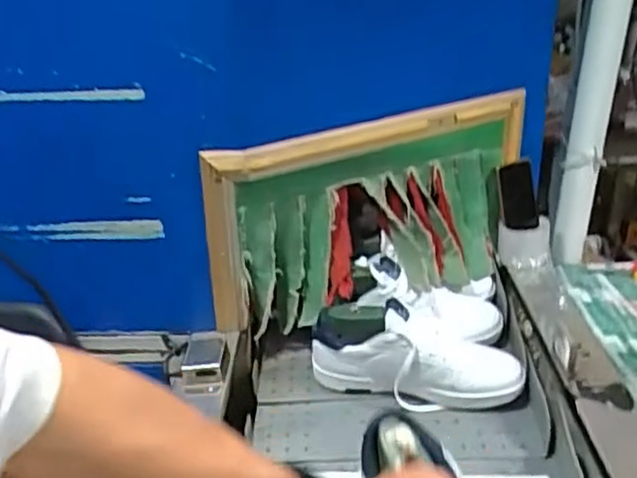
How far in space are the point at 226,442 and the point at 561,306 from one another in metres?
0.810

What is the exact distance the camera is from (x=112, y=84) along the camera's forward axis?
88.5 cm

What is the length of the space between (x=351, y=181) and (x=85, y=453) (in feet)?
2.330

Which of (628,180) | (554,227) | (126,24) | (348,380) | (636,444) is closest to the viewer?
(126,24)

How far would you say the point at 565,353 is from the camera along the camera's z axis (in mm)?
864

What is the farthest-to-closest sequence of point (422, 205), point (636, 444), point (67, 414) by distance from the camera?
point (422, 205)
point (636, 444)
point (67, 414)

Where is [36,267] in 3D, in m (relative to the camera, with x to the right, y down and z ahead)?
(-0.419, 0.042, 1.007)

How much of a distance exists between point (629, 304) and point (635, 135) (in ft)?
3.559

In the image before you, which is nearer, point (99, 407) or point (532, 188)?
point (99, 407)

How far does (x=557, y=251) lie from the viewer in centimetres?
141.1

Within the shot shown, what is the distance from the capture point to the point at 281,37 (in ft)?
2.152

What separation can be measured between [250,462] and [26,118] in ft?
2.191

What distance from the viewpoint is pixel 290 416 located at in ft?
3.142

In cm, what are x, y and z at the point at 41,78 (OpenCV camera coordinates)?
(-37.4, -21.7, 91.6)

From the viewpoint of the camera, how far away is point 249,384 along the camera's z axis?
1.038m

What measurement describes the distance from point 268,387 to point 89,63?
0.503 metres

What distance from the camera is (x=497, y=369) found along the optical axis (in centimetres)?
94.7

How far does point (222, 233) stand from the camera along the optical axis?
3.128 feet

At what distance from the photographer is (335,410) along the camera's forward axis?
94.8cm

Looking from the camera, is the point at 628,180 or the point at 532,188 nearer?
the point at 532,188

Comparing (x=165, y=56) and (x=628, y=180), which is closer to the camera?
(x=165, y=56)

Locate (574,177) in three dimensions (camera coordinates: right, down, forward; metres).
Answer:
(0.479, -0.116, 1.301)

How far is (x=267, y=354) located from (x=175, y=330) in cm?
14.5
